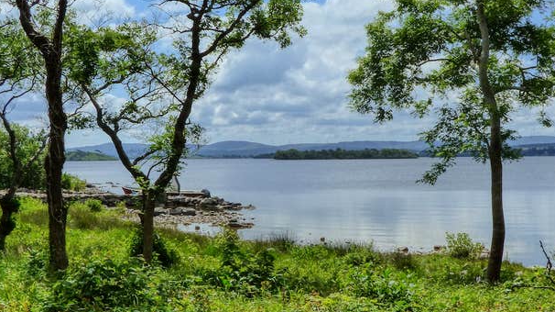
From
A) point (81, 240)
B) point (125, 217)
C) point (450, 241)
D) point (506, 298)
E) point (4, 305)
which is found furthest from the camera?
point (125, 217)

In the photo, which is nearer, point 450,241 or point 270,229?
point 450,241

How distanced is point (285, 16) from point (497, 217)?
9.28 metres

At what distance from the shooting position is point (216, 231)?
1200 inches

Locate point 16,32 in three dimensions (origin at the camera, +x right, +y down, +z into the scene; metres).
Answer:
(-8.45, -3.99, 15.91)

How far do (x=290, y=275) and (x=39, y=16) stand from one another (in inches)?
440

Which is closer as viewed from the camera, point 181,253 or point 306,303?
point 306,303

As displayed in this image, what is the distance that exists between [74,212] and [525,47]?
898 inches

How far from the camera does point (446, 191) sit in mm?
64262

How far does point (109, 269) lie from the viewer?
25.7 feet

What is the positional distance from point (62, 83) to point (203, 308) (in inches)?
414

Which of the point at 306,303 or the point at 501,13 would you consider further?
the point at 501,13

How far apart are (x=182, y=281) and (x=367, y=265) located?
596cm

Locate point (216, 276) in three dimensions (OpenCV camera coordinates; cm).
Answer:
(-139, 276, 1120)

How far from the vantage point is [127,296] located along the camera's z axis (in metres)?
7.51

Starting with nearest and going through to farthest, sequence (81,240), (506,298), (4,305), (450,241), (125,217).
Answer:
(4,305), (506,298), (81,240), (450,241), (125,217)

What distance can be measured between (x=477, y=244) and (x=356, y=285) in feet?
44.8

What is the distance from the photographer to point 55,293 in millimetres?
7560

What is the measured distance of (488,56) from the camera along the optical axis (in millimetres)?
14876

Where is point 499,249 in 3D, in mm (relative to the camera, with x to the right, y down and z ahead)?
(6938, 2901, 14874)

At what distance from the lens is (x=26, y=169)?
14.2 meters

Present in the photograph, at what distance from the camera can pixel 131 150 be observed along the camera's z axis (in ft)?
59.2

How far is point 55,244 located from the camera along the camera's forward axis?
10305 mm
